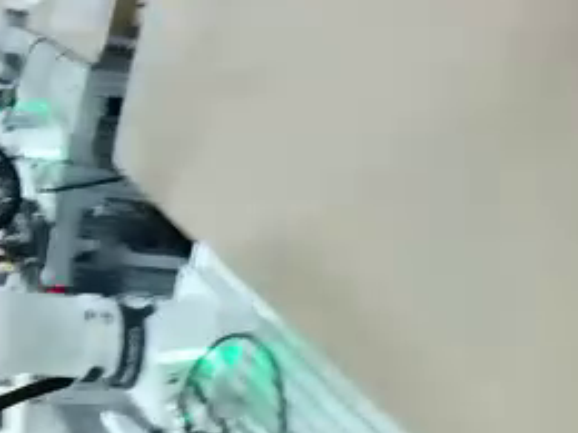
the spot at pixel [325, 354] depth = 0.652m
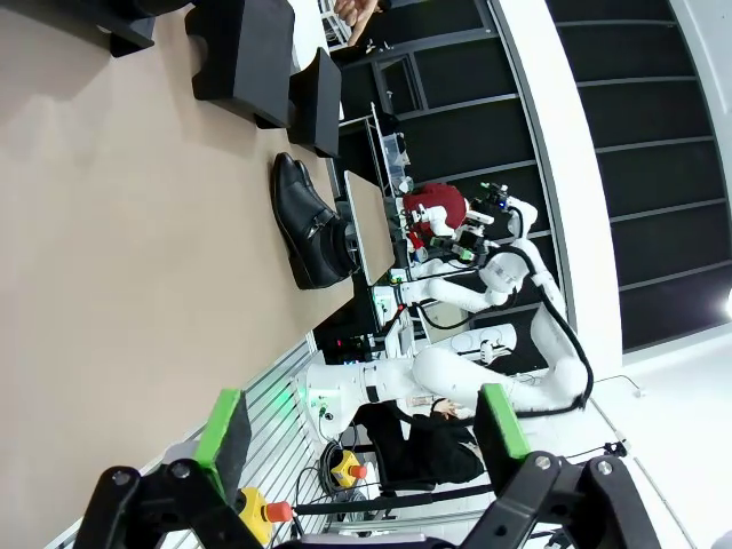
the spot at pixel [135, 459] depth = 0.303m
